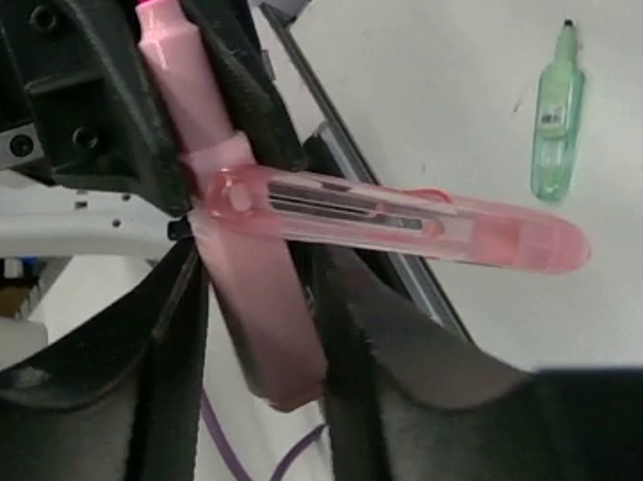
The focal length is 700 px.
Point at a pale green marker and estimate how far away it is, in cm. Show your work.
Location: (561, 82)
Opposite edges: (545, 200), (570, 22)
Size in pixels = sqrt((570 - 545)^2 + (200 - 22)^2) = 180 px
Actual size ≈ 11.6 cm
Depth = focal length * actual size / size in pixels = 700 * 11.6 / 180 = 45.1 cm
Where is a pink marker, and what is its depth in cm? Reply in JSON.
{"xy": [252, 271], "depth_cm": 11.6}
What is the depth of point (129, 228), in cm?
44.7
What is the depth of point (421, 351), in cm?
8.1
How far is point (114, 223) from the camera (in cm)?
44.8
